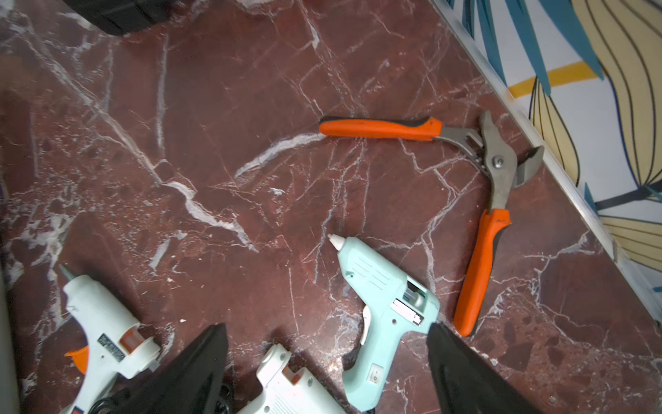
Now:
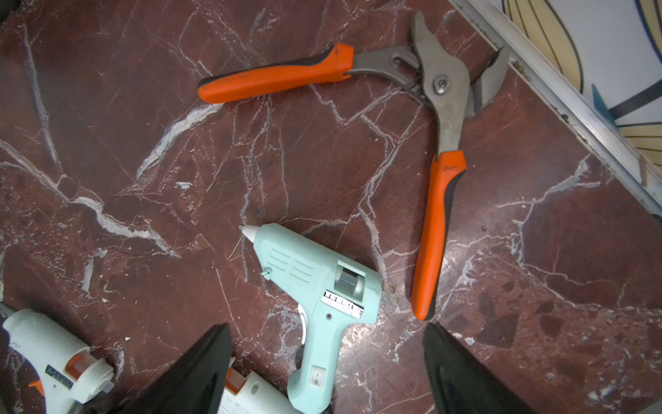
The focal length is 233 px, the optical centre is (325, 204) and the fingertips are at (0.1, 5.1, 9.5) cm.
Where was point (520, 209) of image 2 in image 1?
[540, 261]
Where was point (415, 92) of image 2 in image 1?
[478, 162]
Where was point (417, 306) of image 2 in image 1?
[461, 325]
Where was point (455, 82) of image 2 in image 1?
[508, 162]
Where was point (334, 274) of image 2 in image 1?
[404, 286]
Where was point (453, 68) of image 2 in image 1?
[508, 153]
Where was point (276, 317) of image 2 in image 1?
[335, 319]
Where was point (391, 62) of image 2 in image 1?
[464, 138]
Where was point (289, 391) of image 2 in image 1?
[343, 387]
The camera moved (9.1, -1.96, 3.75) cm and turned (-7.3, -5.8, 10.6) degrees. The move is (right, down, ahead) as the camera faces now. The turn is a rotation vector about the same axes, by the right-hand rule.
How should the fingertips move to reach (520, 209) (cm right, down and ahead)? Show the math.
Match in image 1: (540, 261)
Lens distortion: small
Without the rotation = (540, 261) rotated by (7.3, 5.8, -10.6) degrees = (590, 189)
Shift in x = 590 − 520 = 70 px
Pixels from centre = 590 − 325 = 265 px
Depth = (focal length × move right − pixels from centre × move ahead) ÷ shift = (233 × 9.1 − 265 × 3.75) ÷ 70 = (2120.3 − 993.75) ÷ 70 = 1126.55 ÷ 70 = 16.1 cm
Right of the camera = (x − centre x) × depth ÷ focal length = (520 − 325) × 16.1 ÷ 233 = 13.5 cm
Down from the camera = (y − centre y) × depth ÷ focal length = (209 − 204) × 16.1 ÷ 233 = 0.3 cm
Offset = (right, down, depth) − fingertips = (13.5, 0.3, 16.1) − (0.1, 5.1, 9.5) = (13.4, -4.8, 6.6) cm
Between the fingers? no
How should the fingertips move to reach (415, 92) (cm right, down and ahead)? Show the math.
Match in image 1: (478, 162)
Lens distortion: small
Without the rotation = (478, 162) rotated by (7.3, 5.8, -10.6) degrees = (507, 92)
Shift in x = 507 − 415 = 92 px
Pixels from centre = 507 − 325 = 182 px
Depth = (focal length × move right − pixels from centre × move ahead) ÷ shift = (233 × 9.1 − 182 × 3.75) ÷ 92 = (2120.3 − 682.5) ÷ 92 = 1437.8 ÷ 92 = 15.6 cm
Right of the camera ≈ 6.1 cm
Down from the camera ≈ -7.0 cm
Offset = (right, down, depth) − fingertips = (6.1, -7.0, 15.6) − (0.1, 5.1, 9.5) = (6.0, -12.1, 6.1) cm
Between the fingers? no
